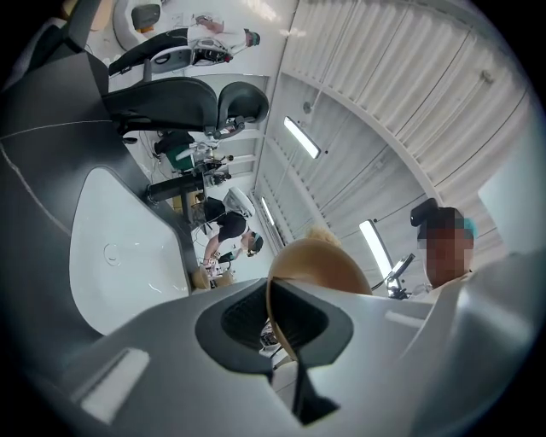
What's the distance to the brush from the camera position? I can't spot any brush.
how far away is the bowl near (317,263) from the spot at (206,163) 412 cm
